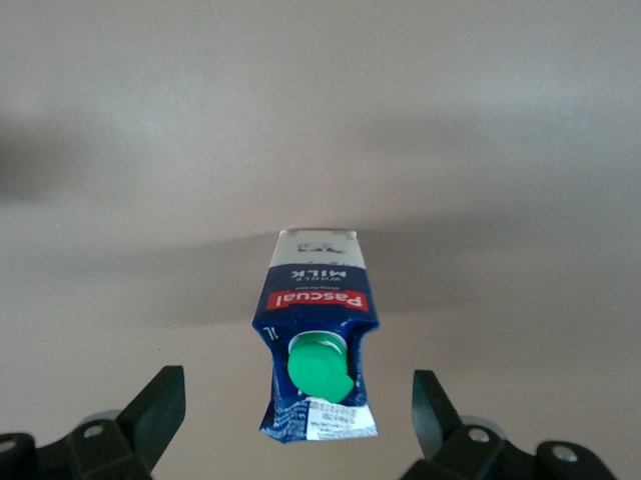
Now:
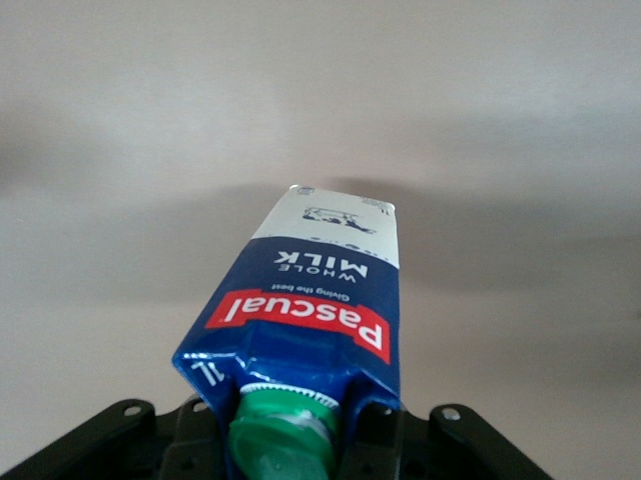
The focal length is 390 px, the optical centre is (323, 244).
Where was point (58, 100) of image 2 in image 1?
[102, 108]
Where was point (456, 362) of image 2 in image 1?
[476, 354]
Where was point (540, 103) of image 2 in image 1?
[557, 117]
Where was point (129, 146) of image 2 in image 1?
[172, 153]
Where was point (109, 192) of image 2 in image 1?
[150, 197]
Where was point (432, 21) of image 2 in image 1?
[463, 41]
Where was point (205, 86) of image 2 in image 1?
[250, 96]
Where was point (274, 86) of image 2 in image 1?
[316, 97]
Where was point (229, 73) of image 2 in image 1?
[273, 84]
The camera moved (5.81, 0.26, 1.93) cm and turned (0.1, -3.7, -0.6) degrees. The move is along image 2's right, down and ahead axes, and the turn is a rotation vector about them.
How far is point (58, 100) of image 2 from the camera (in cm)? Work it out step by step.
Match in image 1: (102, 108)
Lens distortion: small
Without the rotation = (102, 108) rotated by (-0.1, 3.7, 0.6) degrees = (136, 111)
Shift in x = 136 - 58 = 78 px
Pixels from centre = 136 - 323 = -187 px
Depth = (focal length × move right - pixels from centre × move ahead) / shift = (390 × 5.81 - (-187) × 1.93) / 78 = (2265.9 - (-360.91)) / 78 = 2626.81 / 78 = 33.7 cm
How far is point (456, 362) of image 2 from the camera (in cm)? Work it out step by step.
Match in image 1: (476, 354)
Lens distortion: small
Without the rotation = (476, 354) rotated by (-0.1, 3.7, 0.6) degrees = (505, 360)
Shift in x = 505 - 456 = 49 px
Pixels from centre = 505 - 323 = 182 px
Depth = (focal length × move right - pixels from centre × move ahead) / shift = (390 × 5.81 - 182 × 1.93) / 49 = (2265.9 - 351.26) / 49 = 1914.64 / 49 = 39.1 cm
